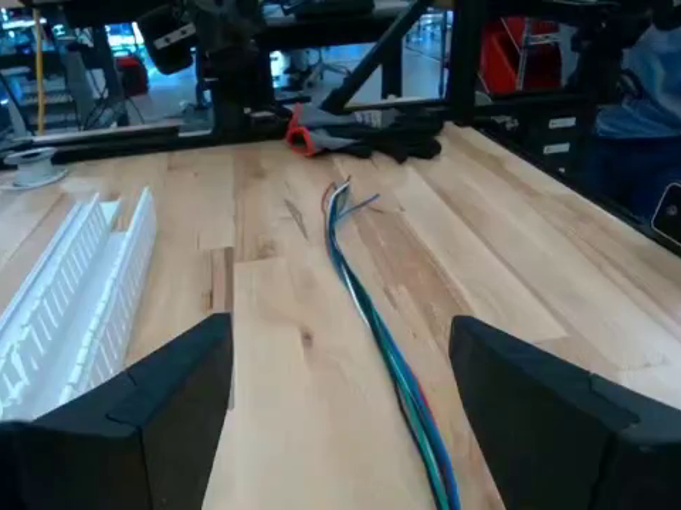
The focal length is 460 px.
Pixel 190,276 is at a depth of 39.2 cm.
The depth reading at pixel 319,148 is 62.4 cm.
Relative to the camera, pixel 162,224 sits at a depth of 47.5 cm.
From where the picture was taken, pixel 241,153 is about 64.5 cm away.
